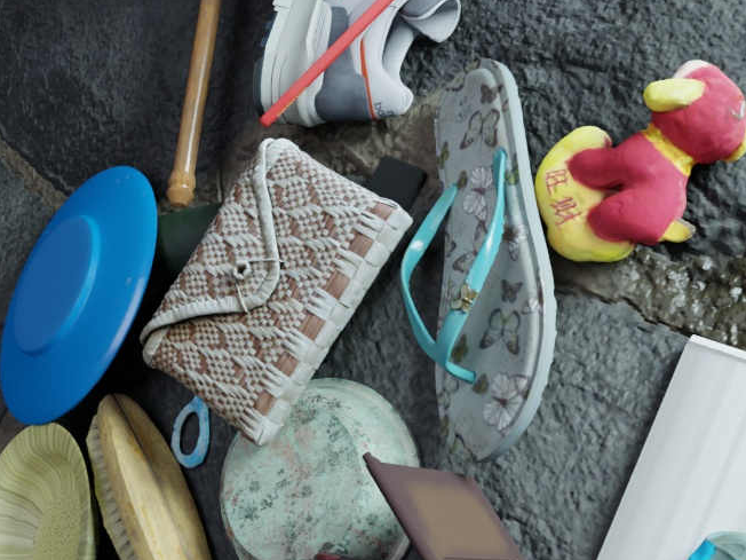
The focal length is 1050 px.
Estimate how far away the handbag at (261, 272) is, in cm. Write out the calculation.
Opposite edges: (344, 177), (201, 400)
Real size across the line of sight ≈ 17.8 cm
Size in pixels = √((344 − 201)² + (400 − 177)²) = 265 px
Distance = focal length × real size ÷ size in pixels = 1050 × 17.8 ÷ 265 = 70.5 cm
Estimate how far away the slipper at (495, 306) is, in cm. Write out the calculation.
Opposite edges: (445, 88), (511, 446)
Real size across the line of sight ≈ 22.8 cm
Size in pixels = √((511 − 445)² + (446 − 88)²) = 364 px
Distance = focal length × real size ÷ size in pixels = 1050 × 22.8 ÷ 364 = 65.8 cm
